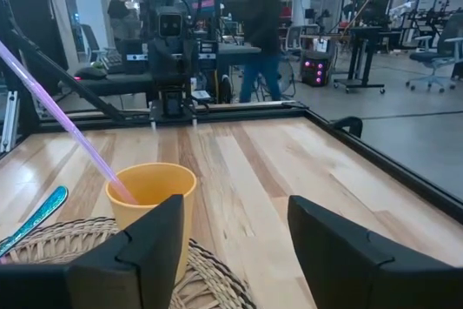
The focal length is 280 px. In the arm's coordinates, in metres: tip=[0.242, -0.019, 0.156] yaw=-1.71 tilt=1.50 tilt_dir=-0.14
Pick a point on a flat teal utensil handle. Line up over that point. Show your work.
Flat teal utensil handle: at (34, 220)
Where the gripper would land: below the picture
Offset right in the picture ~ -0.155 m
Offset up in the picture ~ 0.094 m
Picture right, in the arm's axes = (cos(yaw), sin(yaw)) = (cos(-1.71), sin(-1.71)) = (-0.139, -0.990)
Picture up, in the arm's axes = (-sin(yaw), cos(yaw)) = (0.990, -0.139)
Move = offset right * picture right + offset up * picture up = -0.155 * (-0.139, -0.990) + 0.094 * (0.990, -0.139) = (0.115, 0.140) m
Target = tip + move = (0.242, -0.019) + (0.115, 0.140) = (0.357, 0.121) m
Length of the move = sqrt(0.115**2 + 0.140**2) = 0.181 m
Already lined up (within 0.02 m)? 0.181 >= 0.02, so no
